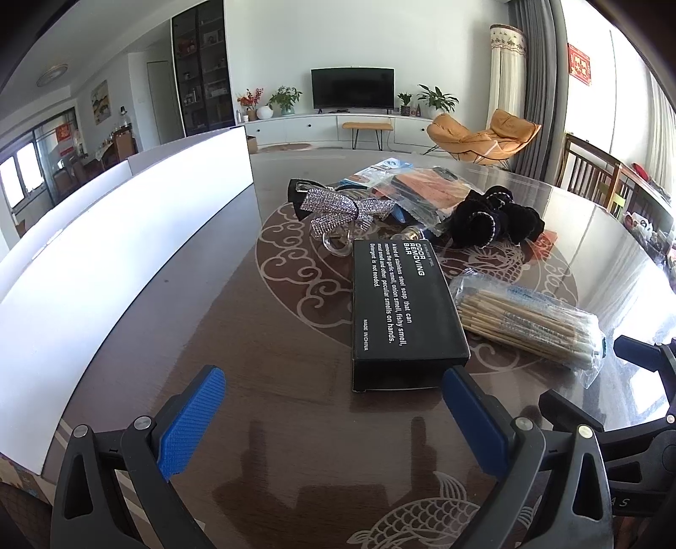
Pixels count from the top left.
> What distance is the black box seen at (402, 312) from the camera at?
around 0.133 metres
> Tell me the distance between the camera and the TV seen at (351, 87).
around 2.180 metres
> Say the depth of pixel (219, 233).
around 0.274 metres
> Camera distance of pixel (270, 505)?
around 0.092 metres
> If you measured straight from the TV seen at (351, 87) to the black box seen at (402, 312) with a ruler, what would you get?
around 3.044 metres
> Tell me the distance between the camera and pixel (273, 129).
around 2.515 metres
